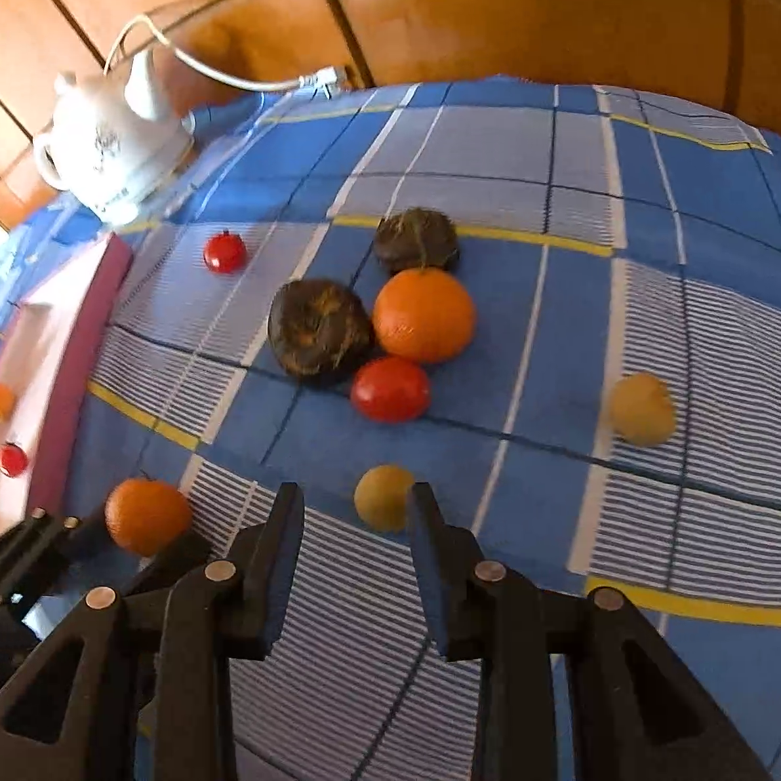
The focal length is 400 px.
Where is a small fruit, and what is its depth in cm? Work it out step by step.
Position in the image: (383, 496)
Endpoints: (374, 530), (389, 464)
Span in the image = √((389 − 374)² + (530 − 464)²) = 68 px
Actual span ≈ 2.5 cm
Distance = focal length × actual span ÷ span in the image = 400 × 2.5 ÷ 68 = 14.7 cm
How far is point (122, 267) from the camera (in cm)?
30.1
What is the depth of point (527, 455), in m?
0.142
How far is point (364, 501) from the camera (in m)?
0.141
